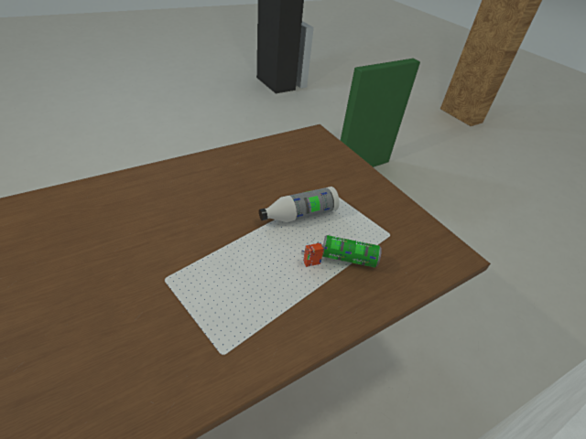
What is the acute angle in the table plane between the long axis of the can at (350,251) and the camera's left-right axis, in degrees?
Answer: 11°.
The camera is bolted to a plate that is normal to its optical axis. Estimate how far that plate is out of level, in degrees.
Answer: 47°.
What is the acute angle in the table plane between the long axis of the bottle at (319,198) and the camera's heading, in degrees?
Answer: 62°.
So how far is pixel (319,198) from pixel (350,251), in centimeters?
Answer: 17.6 centimeters.
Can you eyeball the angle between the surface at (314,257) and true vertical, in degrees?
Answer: 0°.
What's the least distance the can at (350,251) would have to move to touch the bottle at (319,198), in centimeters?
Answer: 8.8 centimeters.
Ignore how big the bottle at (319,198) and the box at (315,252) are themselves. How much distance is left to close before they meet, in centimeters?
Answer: 11.7 centimeters.
